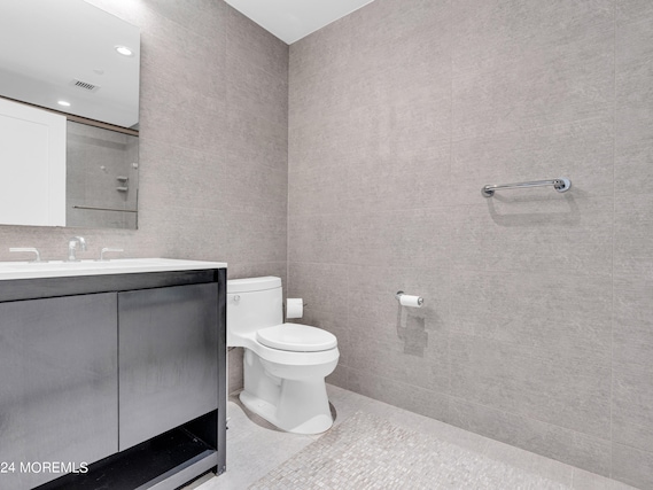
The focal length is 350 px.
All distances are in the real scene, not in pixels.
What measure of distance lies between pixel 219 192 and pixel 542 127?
1718 mm

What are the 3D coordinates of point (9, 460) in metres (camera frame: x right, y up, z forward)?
(-0.89, -0.61, 1.03)

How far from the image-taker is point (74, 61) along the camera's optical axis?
5.29 ft

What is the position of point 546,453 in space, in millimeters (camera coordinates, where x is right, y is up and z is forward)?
(987, -934, 1532)

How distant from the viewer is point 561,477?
140 centimetres

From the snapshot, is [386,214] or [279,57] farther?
[279,57]

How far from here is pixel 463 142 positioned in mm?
1758

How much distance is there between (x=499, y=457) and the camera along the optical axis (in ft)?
5.07

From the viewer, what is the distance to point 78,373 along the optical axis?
1.14m

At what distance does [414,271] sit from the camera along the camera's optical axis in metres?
1.94

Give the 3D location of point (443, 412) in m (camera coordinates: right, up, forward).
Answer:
(0.63, -0.89, 1.85)

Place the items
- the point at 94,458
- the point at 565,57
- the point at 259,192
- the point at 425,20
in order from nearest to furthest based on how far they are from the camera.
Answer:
1. the point at 94,458
2. the point at 565,57
3. the point at 425,20
4. the point at 259,192

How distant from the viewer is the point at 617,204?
4.46 feet

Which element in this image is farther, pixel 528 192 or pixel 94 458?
pixel 528 192

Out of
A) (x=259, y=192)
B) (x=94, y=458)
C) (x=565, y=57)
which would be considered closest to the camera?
(x=94, y=458)

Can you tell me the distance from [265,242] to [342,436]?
127 centimetres

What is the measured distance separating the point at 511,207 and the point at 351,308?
110 cm

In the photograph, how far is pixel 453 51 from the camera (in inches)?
70.3

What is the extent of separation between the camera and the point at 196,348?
1.44m

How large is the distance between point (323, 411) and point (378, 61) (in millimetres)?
1998

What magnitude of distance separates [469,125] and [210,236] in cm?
154

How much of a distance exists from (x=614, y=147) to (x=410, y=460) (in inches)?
61.5

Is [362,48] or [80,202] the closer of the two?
[80,202]
